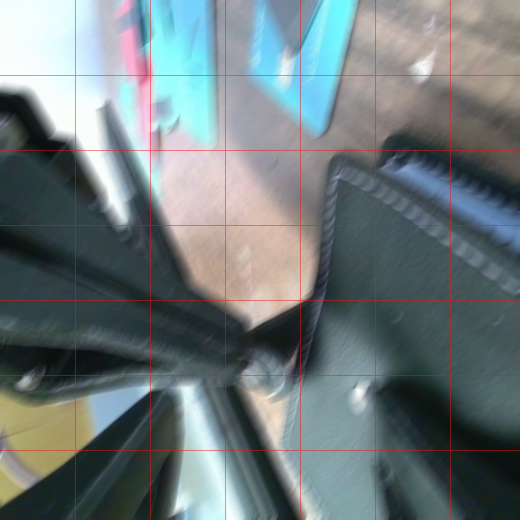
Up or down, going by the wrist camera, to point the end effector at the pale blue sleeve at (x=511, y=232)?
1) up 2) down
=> 1)
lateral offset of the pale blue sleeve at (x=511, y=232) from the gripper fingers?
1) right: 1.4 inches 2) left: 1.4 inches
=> 1)
